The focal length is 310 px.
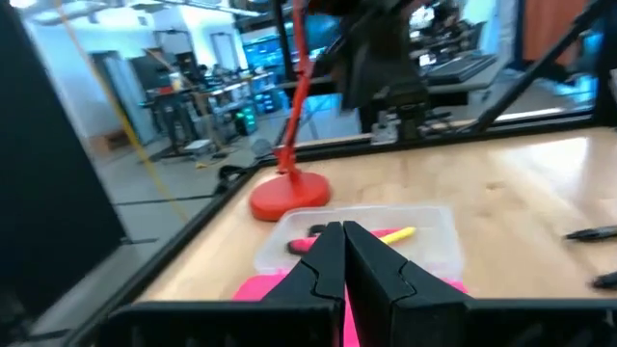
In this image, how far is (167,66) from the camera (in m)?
4.237

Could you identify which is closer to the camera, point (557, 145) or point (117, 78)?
point (557, 145)

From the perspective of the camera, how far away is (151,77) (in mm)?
4376

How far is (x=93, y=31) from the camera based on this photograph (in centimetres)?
448.5

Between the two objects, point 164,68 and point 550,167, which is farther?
point 164,68

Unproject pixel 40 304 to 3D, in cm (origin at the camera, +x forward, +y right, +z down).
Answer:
(185.5, -162.8, 76.8)

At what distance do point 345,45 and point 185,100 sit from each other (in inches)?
173.54

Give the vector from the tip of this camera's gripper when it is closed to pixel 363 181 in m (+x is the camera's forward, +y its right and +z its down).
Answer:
(0.496, 0.092, -0.009)

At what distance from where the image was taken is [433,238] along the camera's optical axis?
1.295 feet

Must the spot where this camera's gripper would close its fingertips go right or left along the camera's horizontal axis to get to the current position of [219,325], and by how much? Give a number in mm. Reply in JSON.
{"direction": "left", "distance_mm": 21}

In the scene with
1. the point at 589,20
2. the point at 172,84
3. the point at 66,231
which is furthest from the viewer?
the point at 172,84

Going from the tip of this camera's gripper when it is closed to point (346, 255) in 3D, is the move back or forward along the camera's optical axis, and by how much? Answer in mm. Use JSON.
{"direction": "back", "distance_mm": 23}

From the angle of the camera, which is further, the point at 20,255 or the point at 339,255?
the point at 20,255

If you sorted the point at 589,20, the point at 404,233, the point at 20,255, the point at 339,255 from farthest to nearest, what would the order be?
the point at 20,255
the point at 589,20
the point at 404,233
the point at 339,255

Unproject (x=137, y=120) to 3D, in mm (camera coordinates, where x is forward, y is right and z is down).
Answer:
(4713, -2639, -843)

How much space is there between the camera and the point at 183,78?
4173 mm

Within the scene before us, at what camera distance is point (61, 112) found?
7.052ft

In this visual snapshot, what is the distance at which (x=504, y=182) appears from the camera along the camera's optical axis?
0.490 m

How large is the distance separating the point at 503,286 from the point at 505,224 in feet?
0.381

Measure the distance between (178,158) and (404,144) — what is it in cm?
450.6

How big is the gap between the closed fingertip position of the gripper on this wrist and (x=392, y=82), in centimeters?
24.1

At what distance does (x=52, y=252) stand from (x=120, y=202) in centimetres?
153.1

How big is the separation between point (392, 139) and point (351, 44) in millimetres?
436

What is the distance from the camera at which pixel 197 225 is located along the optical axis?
547 millimetres

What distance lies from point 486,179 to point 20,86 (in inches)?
102.01

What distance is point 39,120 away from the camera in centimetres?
199.7

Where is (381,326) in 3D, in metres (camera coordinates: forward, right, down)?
(0.066, 0.015, 0.032)
